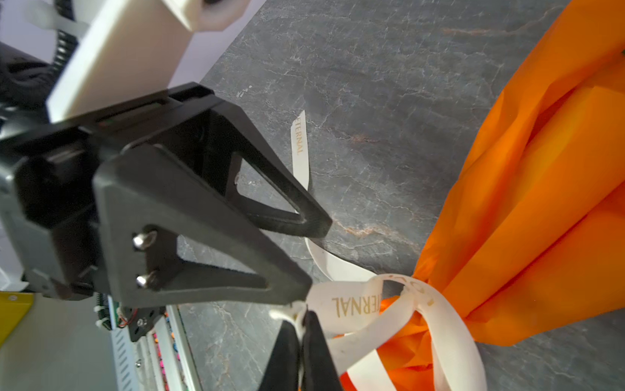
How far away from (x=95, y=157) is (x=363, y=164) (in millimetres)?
270

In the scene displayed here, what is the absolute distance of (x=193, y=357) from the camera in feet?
1.10

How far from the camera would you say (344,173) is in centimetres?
32.3

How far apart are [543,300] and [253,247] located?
0.17 metres

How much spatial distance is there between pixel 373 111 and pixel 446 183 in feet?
0.41

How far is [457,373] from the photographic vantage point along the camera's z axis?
14.7 cm

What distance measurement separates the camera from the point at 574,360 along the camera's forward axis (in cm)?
19.7

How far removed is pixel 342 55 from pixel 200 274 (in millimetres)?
378

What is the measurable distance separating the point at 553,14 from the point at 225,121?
0.36 m

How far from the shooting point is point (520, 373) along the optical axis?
0.21 metres

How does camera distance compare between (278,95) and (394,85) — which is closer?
(394,85)

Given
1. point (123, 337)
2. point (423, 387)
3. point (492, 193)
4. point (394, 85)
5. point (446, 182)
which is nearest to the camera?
point (492, 193)

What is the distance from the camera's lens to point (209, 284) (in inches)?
4.13

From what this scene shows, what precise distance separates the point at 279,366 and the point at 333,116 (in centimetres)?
32.6

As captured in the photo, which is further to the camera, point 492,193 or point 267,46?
point 267,46

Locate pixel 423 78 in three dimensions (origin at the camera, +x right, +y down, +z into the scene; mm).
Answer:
(136, -137, 315)

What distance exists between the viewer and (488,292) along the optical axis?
172mm

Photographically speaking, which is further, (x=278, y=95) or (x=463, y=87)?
(x=278, y=95)

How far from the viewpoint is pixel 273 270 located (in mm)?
96

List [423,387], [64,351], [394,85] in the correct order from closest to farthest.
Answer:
1. [423,387]
2. [394,85]
3. [64,351]

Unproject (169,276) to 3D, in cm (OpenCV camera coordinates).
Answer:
(-6.1, 3.2, 10.7)

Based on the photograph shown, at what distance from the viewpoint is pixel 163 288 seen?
0.10 meters

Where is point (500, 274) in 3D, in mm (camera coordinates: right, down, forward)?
(116, 45, 168)
